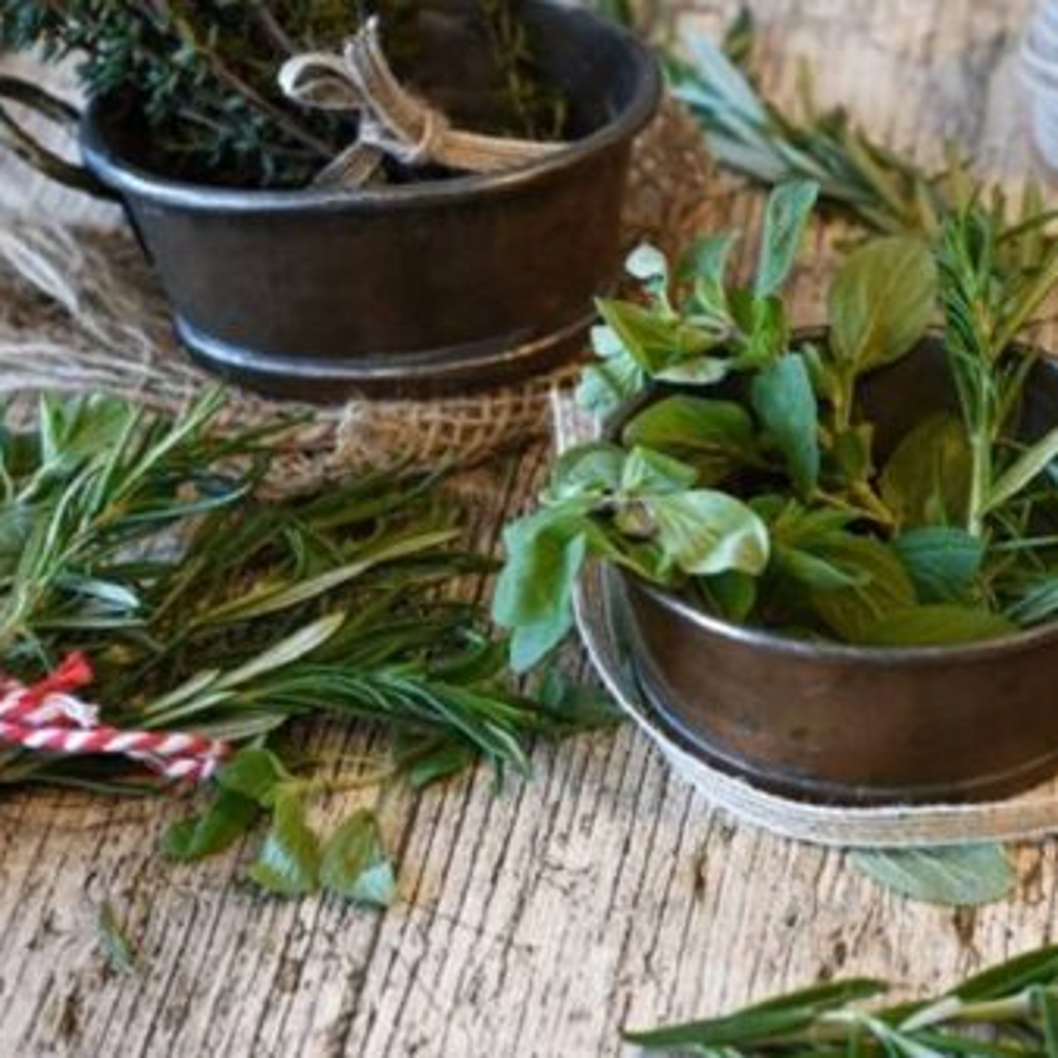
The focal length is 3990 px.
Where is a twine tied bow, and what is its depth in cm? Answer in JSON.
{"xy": [389, 117], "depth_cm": 88.5}
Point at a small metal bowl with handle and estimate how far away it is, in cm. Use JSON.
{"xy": [918, 690], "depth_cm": 78.4}
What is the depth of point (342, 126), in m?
0.917
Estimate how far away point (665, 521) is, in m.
0.779
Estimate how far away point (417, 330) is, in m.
0.913
